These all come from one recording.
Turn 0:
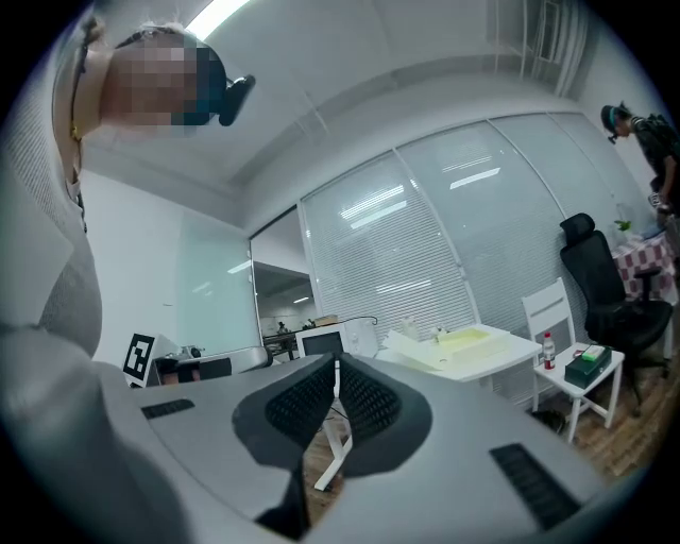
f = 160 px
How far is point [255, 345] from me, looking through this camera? 1.55 m
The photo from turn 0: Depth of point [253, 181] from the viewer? 2.11 m
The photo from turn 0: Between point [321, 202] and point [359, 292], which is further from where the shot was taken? point [321, 202]
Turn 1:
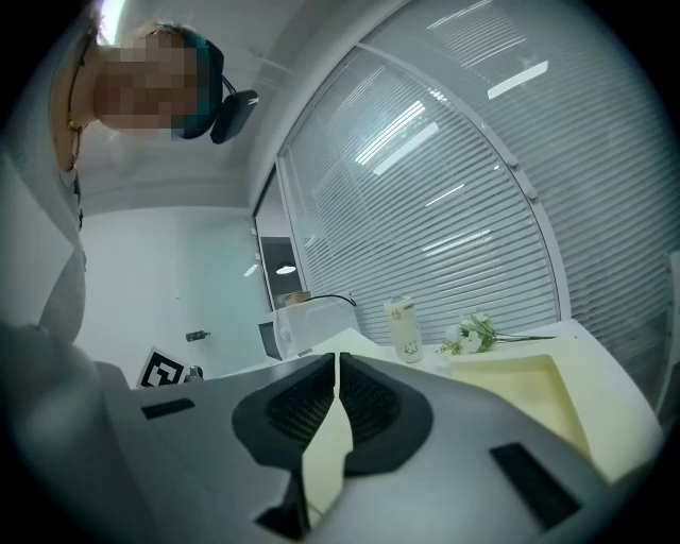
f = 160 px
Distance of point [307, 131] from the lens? 0.88 m
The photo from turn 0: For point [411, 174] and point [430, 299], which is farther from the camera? point [411, 174]
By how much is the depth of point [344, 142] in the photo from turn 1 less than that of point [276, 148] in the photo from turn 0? 1.14 m
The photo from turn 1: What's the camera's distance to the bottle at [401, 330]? 0.41 m
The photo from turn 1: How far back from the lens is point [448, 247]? 0.43 m
